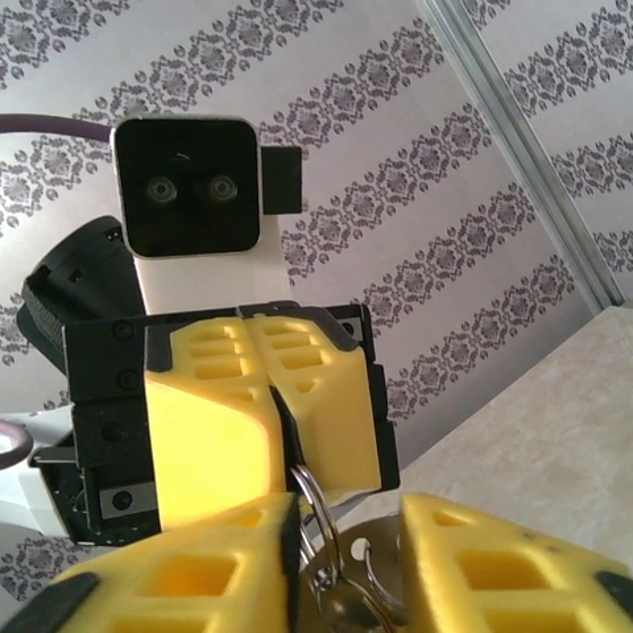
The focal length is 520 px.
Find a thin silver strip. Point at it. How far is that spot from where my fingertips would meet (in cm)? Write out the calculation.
Where the fingertips would meet: at (349, 518), depth ≈ 9.3 cm
Thin silver strip: at (458, 36), depth ≈ 71.5 cm
Ahead = object depth - fingertip depth = 71.5 - 9.3 = 62.2 cm
Right of the fingertips ≈ 15.5 cm
Down from the fingertips ≈ -43.2 cm
Distance = sqrt(ahead^2 + right^2 + down^2) = sqrt(62.2^2 + 15.5^2 + (-43.2)^2) = 77.3 cm
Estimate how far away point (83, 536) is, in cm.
26.7
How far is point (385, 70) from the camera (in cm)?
72.1
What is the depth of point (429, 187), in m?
0.76
